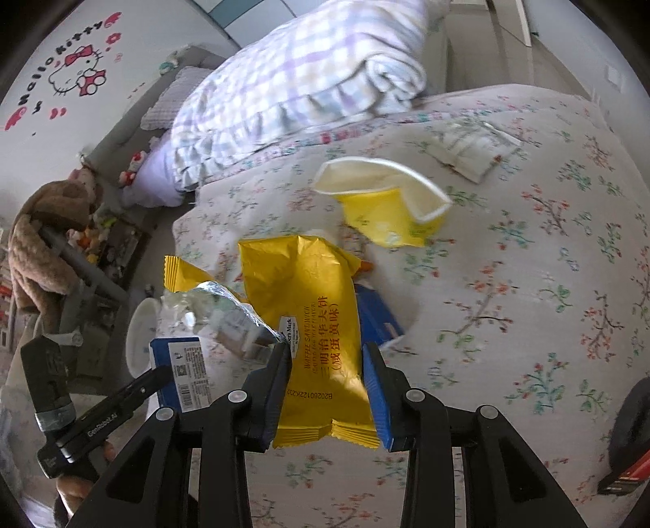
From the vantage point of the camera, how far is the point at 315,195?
30.1 cm

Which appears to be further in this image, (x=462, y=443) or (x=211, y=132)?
(x=211, y=132)

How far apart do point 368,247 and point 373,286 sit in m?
0.041

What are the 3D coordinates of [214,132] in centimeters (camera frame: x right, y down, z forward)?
(-23.2, -31.7, 40.8)

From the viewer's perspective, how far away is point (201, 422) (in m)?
0.066

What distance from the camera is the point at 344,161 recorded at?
200 millimetres

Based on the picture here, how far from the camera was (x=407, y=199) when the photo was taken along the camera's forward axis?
17.8 cm

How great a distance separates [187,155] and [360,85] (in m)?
0.439

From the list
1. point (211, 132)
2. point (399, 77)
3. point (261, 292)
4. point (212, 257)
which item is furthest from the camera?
point (211, 132)

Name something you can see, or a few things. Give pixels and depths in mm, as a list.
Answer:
- yellow snack wrapper (309, 293): 129 mm
- squashed yellow cup (386, 207): 209 mm
- blue carton (179, 370): 212 mm

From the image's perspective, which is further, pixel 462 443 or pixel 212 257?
pixel 212 257

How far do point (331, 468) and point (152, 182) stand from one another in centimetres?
130.2

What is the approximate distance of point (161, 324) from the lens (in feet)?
1.235

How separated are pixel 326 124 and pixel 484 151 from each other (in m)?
0.217

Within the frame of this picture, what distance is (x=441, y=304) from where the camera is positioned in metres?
0.185

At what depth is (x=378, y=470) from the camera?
0.514 ft

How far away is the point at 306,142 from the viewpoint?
0.350 meters

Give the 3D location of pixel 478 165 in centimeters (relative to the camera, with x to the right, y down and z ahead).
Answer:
(15.2, -12.1, 19.7)
